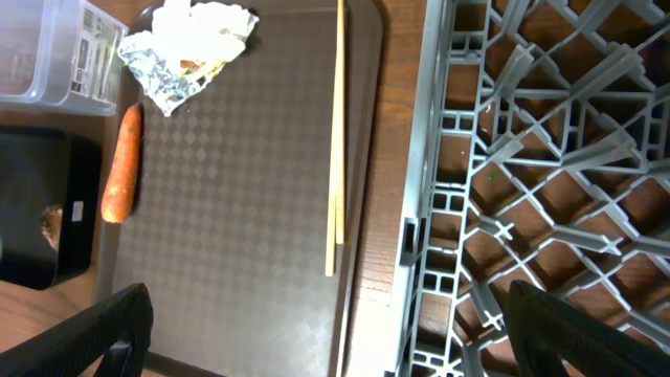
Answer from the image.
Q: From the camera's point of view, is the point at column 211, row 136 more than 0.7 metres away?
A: No
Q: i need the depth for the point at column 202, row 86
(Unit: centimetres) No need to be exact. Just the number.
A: 37
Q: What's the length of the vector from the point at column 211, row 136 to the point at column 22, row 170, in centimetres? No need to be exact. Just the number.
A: 30
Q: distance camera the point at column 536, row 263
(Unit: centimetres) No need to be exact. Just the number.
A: 27
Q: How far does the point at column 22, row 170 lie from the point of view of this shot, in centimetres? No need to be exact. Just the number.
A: 45
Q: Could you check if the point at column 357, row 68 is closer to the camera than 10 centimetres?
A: No
